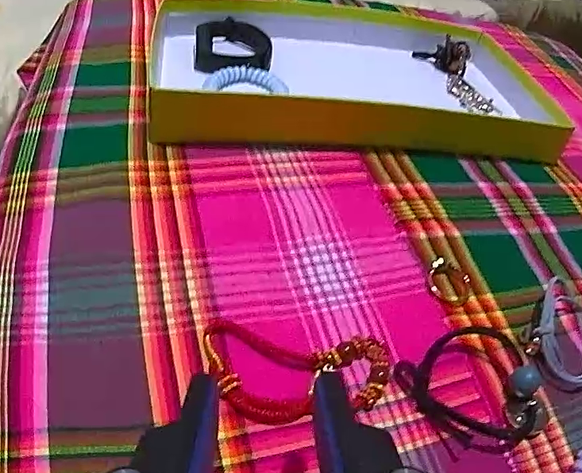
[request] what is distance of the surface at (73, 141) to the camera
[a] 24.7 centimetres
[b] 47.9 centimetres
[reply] a
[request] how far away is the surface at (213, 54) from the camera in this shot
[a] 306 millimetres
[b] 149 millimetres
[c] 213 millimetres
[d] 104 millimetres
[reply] a
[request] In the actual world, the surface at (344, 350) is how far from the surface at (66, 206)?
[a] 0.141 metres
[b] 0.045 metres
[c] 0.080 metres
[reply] a
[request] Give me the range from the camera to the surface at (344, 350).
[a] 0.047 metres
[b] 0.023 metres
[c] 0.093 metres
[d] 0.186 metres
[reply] d
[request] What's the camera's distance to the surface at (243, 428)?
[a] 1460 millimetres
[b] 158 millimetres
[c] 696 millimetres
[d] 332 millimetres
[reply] b
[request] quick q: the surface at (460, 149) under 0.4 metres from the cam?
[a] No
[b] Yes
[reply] b
